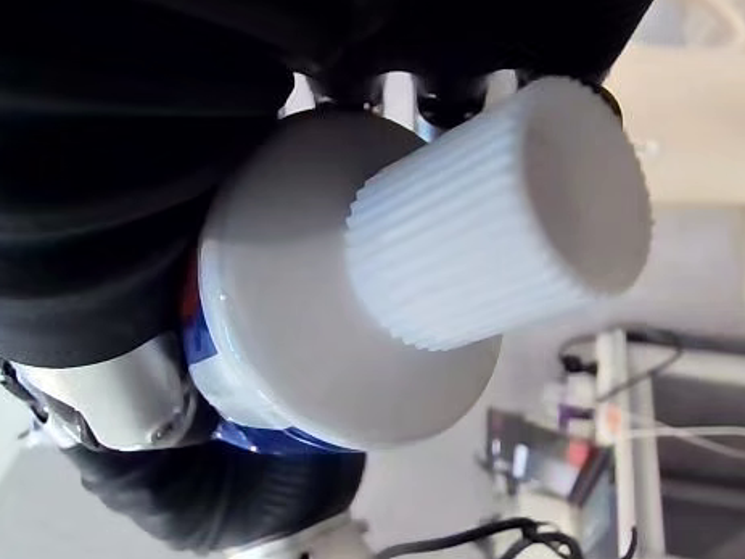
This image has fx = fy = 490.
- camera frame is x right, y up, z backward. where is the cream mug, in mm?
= (140, 78, -228)
